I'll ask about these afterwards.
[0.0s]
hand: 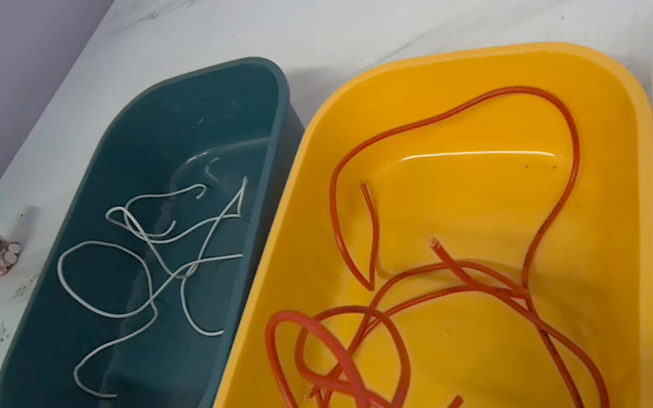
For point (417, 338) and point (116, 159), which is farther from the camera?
Point (116, 159)
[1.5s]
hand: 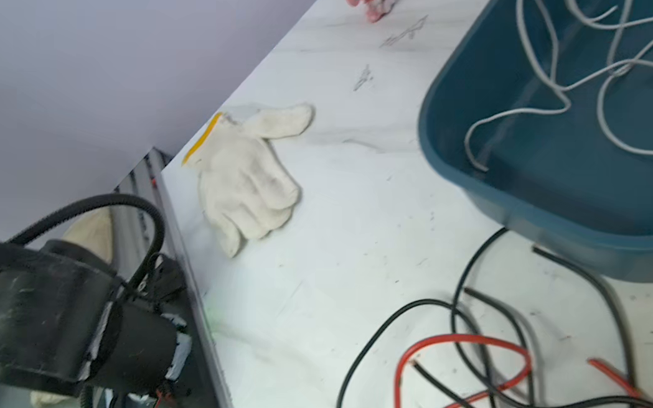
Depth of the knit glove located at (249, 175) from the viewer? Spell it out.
Forty-one centimetres
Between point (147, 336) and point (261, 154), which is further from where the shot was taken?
Point (261, 154)
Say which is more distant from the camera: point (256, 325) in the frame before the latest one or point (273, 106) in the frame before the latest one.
Point (273, 106) in the frame before the latest one
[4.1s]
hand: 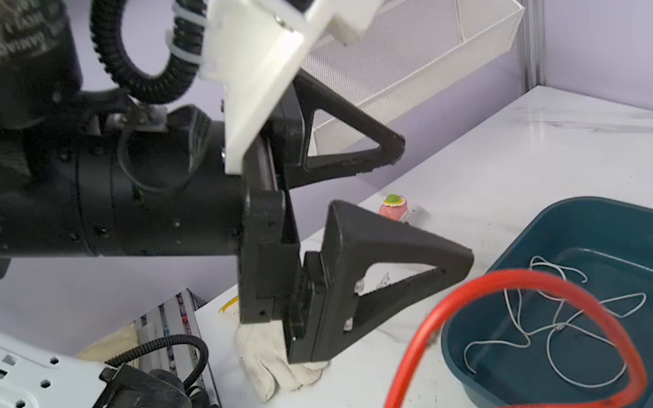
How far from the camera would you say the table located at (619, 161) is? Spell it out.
Fifty-three centimetres
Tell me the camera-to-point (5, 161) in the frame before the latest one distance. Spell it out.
Fifty-five centimetres
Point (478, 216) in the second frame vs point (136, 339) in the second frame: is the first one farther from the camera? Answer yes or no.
No
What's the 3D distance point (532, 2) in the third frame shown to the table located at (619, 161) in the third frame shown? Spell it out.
Thirty-three centimetres
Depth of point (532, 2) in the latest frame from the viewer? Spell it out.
Seventy-three centimetres
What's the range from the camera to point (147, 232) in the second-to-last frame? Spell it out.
Fifty centimetres
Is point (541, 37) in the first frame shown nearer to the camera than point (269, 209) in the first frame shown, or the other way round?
Point (269, 209) in the first frame shown
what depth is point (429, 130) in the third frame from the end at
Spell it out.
Twenty-five centimetres
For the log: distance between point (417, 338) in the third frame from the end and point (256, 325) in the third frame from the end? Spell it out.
Nine centimetres
